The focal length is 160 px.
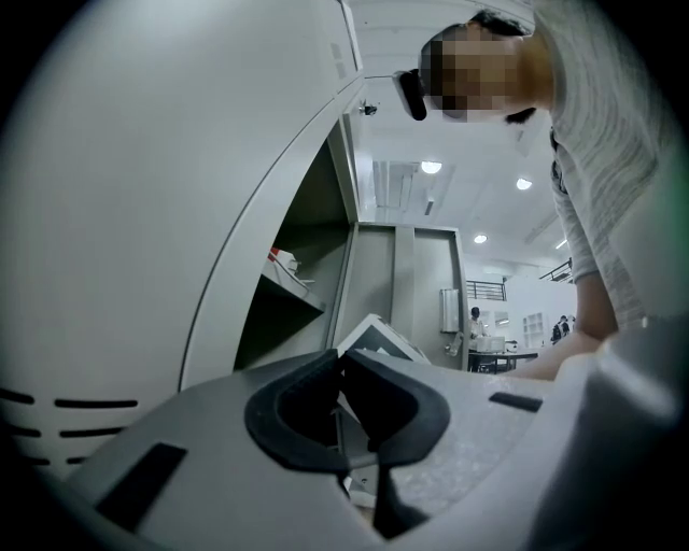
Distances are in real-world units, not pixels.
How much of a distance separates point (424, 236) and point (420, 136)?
1.46 meters

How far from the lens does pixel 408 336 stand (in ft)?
0.91

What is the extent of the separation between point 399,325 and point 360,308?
88 mm

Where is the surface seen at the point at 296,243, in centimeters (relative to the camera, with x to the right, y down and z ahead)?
(-14.5, -9.5, 48.4)

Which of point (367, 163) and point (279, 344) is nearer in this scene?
point (279, 344)

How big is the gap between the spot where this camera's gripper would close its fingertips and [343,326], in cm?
22.3

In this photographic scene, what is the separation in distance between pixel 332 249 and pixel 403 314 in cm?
25.6

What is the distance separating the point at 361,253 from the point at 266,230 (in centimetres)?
30.3

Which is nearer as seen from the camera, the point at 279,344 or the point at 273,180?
the point at 273,180

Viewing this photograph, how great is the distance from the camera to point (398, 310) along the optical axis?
0.30 m

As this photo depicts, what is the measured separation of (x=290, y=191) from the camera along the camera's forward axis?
0.11 metres

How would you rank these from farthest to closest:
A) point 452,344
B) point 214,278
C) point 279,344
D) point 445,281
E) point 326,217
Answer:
1. point 326,217
2. point 279,344
3. point 445,281
4. point 452,344
5. point 214,278

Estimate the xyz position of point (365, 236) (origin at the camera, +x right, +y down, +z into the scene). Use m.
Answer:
(0.055, -0.097, 0.402)

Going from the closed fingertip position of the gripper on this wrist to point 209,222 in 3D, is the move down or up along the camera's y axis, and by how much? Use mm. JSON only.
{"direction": "up", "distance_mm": 77}

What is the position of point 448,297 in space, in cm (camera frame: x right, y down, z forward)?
(21.7, 4.8, 30.2)

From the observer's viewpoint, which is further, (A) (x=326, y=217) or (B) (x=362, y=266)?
(A) (x=326, y=217)

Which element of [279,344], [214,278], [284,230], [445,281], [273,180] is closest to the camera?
[214,278]

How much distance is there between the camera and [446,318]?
28.8cm

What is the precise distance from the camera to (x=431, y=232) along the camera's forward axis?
0.36 meters

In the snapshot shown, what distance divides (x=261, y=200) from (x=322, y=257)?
0.35m

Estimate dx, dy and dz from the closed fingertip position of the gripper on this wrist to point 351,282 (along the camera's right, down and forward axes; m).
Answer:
(0.009, -0.036, 0.251)

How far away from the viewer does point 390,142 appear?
3.989 feet

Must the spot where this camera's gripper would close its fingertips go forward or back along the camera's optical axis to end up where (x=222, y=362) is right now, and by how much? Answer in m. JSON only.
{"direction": "back", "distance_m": 0.042}

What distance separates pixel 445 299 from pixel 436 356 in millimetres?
116

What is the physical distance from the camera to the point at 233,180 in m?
0.07

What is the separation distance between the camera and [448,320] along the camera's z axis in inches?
11.22

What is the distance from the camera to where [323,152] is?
0.24 m
